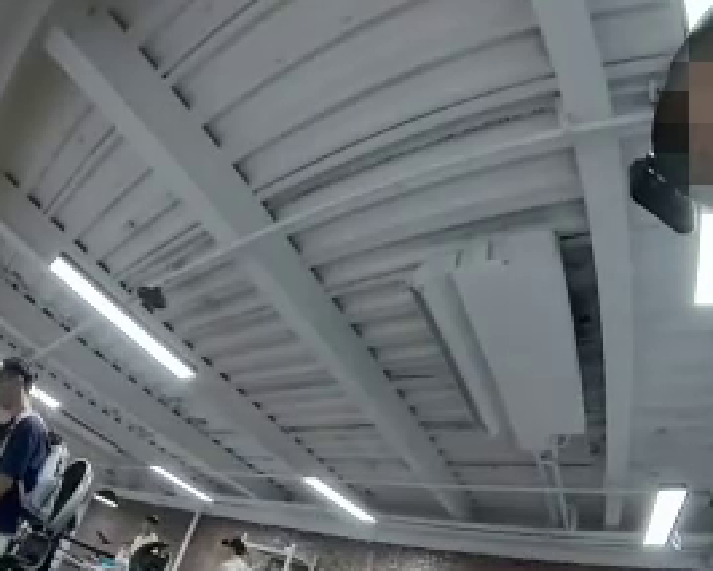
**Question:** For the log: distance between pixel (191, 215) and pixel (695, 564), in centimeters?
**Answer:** About 541.4 cm.

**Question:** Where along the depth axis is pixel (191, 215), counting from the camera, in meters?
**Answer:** About 2.577 m.

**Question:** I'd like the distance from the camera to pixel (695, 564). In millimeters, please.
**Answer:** About 2669 mm.

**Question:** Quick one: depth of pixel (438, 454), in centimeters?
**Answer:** About 365.5 cm.

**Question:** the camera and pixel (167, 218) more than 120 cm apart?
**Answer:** Yes.

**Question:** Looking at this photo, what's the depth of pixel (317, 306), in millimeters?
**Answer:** About 2557 mm.

